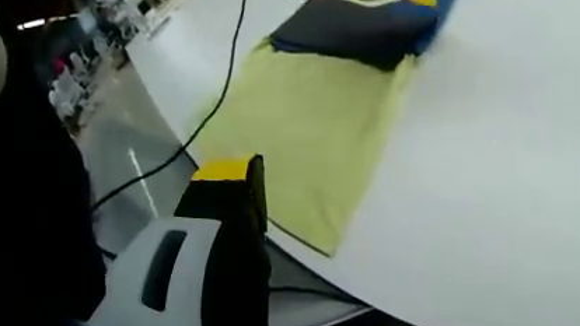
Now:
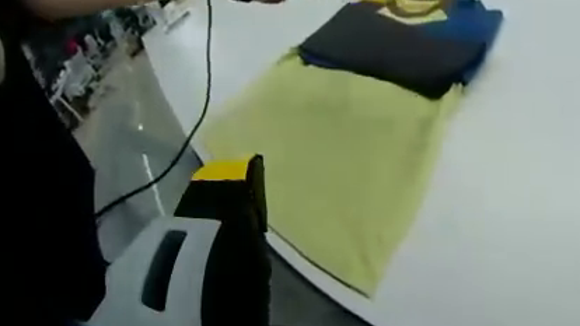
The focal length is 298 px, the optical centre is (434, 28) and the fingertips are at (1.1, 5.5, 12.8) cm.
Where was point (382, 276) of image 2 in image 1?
[343, 237]
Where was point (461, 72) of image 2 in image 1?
[414, 44]
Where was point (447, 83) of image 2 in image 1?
[400, 55]
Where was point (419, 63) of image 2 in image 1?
[375, 40]
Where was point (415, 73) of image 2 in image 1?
[371, 49]
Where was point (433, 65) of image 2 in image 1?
[388, 40]
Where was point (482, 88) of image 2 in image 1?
[436, 60]
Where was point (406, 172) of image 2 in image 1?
[361, 140]
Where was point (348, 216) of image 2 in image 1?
[311, 182]
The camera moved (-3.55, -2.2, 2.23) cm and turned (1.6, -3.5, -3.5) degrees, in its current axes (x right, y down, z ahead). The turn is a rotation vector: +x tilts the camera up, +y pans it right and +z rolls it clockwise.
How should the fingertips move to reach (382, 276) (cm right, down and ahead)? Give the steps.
Match in image 1: (343, 237)
Lens distortion: too large to triangulate
Depth ≈ 17.9 cm
Right of the camera ≈ -4.3 cm
Down from the camera ≈ 20.5 cm
From the fingertips = (right, down, depth) − fingertips = (-4.3, 20.5, 17.9) − (1.1, 5.5, 12.8) = (-5.4, 15.0, 5.1) cm
Would closing now pinch that exact spot? no
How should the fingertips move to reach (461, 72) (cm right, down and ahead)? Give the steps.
Match in image 1: (414, 44)
Lens distortion: small
With the camera's turn undone = (414, 44) rotated by (-1.6, 3.5, 3.5) degrees = (431, 52)
Shift in x = 431 − 461 = -30 px
Pixels from centre = 431 − 434 = -3 px
Depth = (focal length × move right − pixels from centre × move ahead) ÷ shift = (298 × (-3.55) − (-3) × 2.23) ÷ (-30) = (-1057.9 − (-6.69)) ÷ (-30) = -1051.21 ÷ (-30) = 35.0 cm
Right of the camera = (x − centre x) × depth ÷ focal length = (461 − 434) × 35.0 ÷ 298 = 3.2 cm
Down from the camera = (y − centre y) × depth ÷ focal length = (72 − 28) × 35.0 ÷ 298 = 5.2 cm
From the fingertips = (right, down, depth) − fingertips = (3.2, 5.2, 35.0) − (1.1, 5.5, 12.8) = (2.1, -0.3, 22.2) cm
Would closing now pinch that exact spot? no
